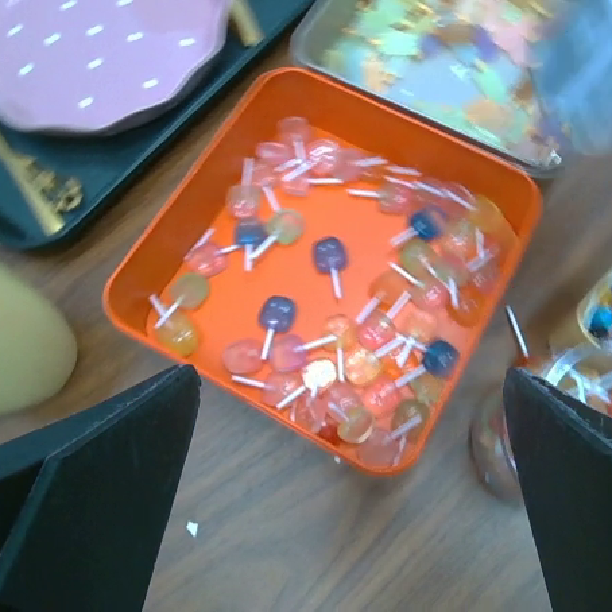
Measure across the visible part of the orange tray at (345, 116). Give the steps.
True span ≈ 19.2 cm
Edges: (246, 401), (397, 113)
Apparent span = √((397 - 246)² + (401 - 113)²) = 325 px
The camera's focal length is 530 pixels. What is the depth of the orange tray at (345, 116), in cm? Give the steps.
Distance = focal length × true span / apparent span = 530 × 19.2 / 325 = 31.3 cm
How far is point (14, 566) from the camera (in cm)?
7.2
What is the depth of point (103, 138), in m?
0.365
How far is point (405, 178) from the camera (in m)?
0.351
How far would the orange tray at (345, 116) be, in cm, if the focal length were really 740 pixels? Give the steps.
Distance = focal length × true span / apparent span = 740 × 19.2 / 325 = 43.7 cm
